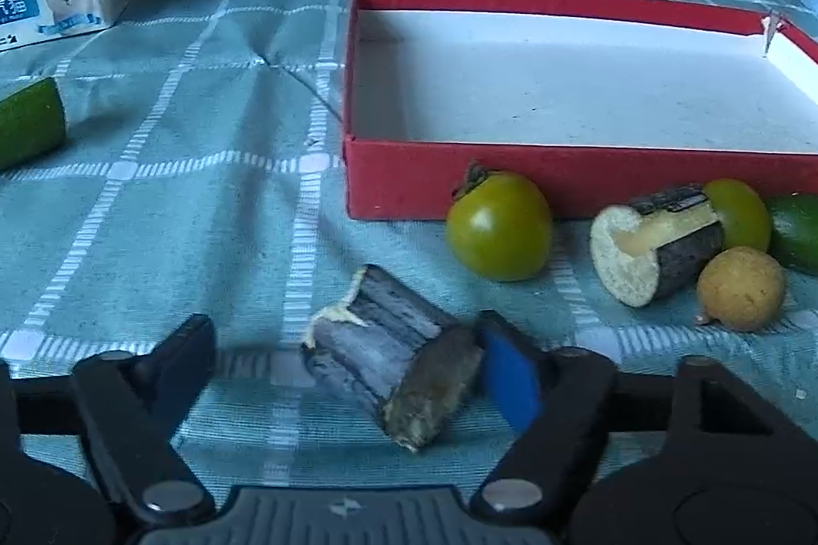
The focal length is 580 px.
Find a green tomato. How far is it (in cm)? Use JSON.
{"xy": [498, 226], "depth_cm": 17.2}
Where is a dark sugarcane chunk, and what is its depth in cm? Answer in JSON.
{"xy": [390, 369], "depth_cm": 12.4}
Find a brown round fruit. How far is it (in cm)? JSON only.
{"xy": [741, 287], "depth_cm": 14.6}
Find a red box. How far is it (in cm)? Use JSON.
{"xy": [583, 175], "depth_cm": 19.2}
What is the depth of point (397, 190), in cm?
20.1
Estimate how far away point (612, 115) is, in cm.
27.1
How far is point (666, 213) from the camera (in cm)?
16.3
